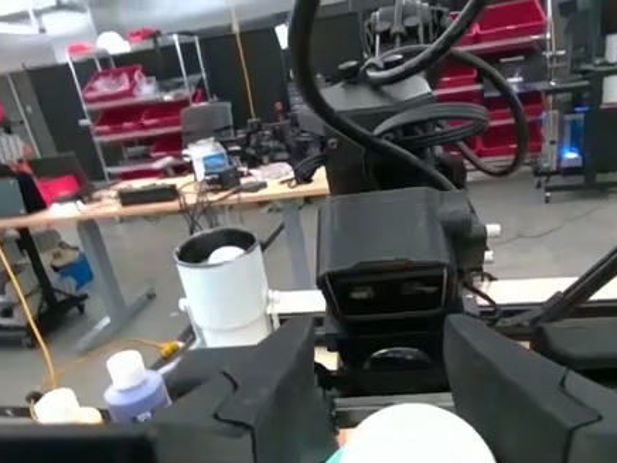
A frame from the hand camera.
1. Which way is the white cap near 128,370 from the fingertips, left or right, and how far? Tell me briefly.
Around 0.194 m left.
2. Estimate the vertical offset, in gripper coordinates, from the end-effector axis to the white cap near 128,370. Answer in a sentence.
It's 0.169 m down in the gripper's frame.
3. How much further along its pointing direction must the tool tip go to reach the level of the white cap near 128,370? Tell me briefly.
Still 0.240 m.
